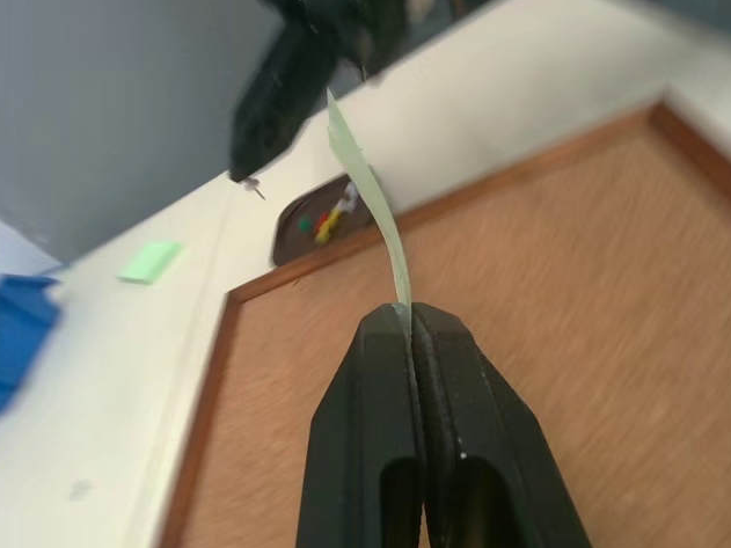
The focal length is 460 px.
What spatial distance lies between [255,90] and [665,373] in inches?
7.45

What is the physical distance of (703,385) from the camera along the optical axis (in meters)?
0.14

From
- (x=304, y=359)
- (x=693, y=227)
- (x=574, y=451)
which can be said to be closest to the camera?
(x=574, y=451)

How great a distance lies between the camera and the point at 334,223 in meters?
0.34

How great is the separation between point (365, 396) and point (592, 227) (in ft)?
0.57

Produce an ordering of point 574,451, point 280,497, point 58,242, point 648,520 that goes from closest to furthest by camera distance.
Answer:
point 648,520 < point 574,451 < point 280,497 < point 58,242

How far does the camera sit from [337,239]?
0.31 meters

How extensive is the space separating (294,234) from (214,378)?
0.14 meters

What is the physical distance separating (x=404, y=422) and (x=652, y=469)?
11.3cm

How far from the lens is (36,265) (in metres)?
0.81

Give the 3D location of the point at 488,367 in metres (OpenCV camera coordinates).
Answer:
(0.019, 0.015, 0.072)

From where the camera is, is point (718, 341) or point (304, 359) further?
point (304, 359)

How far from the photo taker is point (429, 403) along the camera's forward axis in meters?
0.07

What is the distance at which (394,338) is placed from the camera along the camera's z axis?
78 millimetres

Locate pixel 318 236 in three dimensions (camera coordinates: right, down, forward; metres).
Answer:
(-0.035, -0.027, 0.336)

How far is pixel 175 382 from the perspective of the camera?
361 millimetres

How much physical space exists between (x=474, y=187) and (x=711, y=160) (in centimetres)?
10.9

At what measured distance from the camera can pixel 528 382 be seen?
6.74 inches

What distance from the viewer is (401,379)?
0.07 meters

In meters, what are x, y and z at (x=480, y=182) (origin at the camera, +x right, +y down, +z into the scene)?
(0.065, -0.052, 0.259)

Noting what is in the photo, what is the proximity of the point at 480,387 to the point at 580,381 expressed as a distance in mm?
113

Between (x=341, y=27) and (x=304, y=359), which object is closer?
(x=341, y=27)

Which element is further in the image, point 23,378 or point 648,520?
point 23,378
